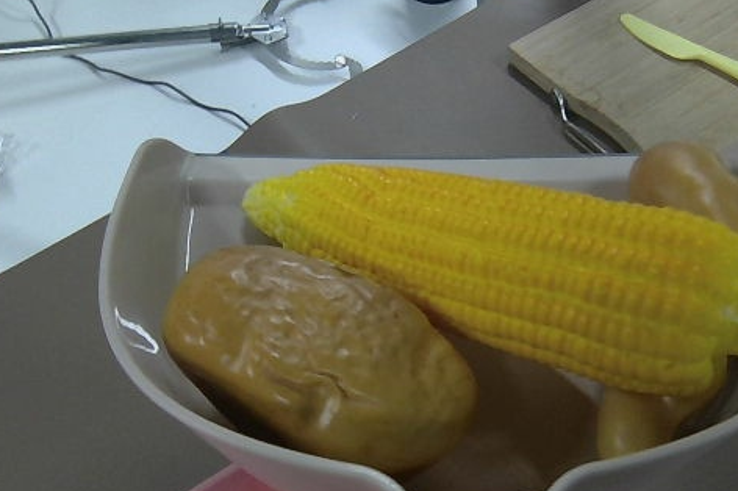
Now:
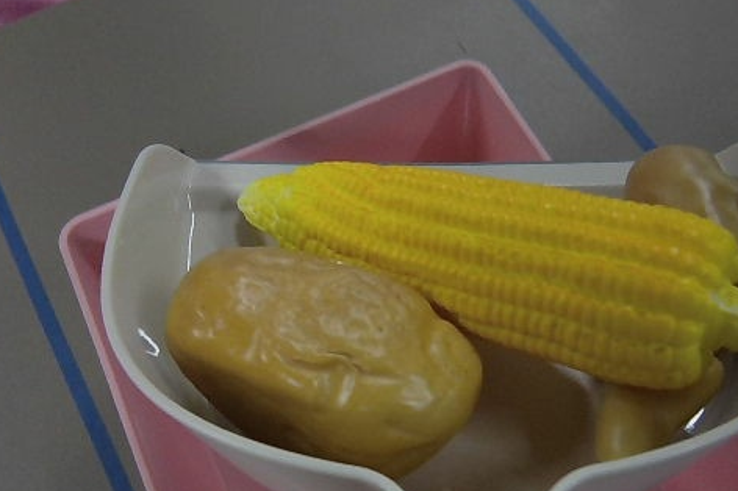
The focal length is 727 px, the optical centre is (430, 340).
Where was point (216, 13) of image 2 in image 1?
[24, 355]
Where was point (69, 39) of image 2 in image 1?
out of view
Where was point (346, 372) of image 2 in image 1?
moved
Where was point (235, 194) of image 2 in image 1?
moved
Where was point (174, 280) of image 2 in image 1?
moved
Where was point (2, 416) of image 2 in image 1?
out of view
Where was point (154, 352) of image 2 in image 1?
moved
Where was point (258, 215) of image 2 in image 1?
moved
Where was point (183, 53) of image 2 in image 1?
out of view
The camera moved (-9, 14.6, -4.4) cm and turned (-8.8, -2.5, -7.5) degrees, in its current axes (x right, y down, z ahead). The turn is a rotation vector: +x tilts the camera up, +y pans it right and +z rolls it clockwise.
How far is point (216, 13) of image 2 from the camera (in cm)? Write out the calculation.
Same point in image 1: (24, 355)
Lens distortion: small
Without the rotation = (24, 355) rotated by (8.8, 2.5, 7.5) degrees = (68, 193)
Parallax in y = 193 - 13 = 180 px
Pixels from centre = 193 - 340 = -147 px
Depth = (focal length * move down - pixels from centre * move ahead) / parallax = (727 * 14.6 - (-147) * (-4.4)) / 180 = (10614.2 - 646.8) / 180 = 9967.4 / 180 = 55.4 cm
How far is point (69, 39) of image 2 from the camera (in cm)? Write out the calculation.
Same point in image 1: out of view, so can't triangulate
Depth ~ 54.4 cm
